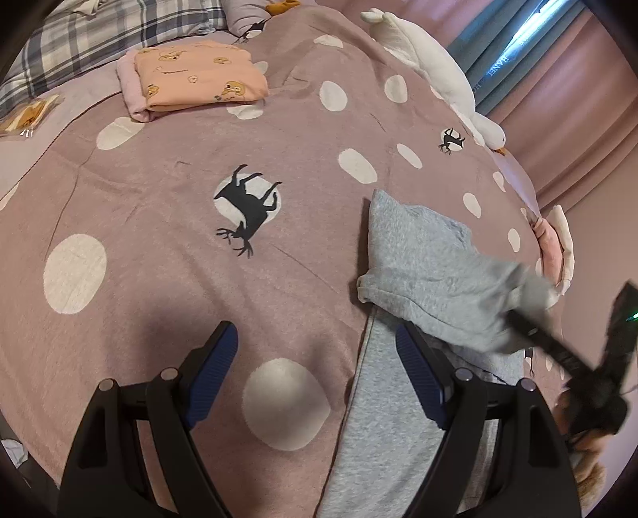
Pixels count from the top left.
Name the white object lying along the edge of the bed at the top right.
A white goose plush
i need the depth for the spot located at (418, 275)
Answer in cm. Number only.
21.9
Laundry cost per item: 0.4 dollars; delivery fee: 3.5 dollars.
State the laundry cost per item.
The laundry cost per item is 0.4 dollars.
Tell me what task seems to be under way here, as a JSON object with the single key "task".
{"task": "folding clothes on a bed"}
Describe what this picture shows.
Grippers are working with a grey garment on a bed with a spotted, deer-patterned cover, with a folded peach item, a plaid fabric and a white plush toy near the far side.
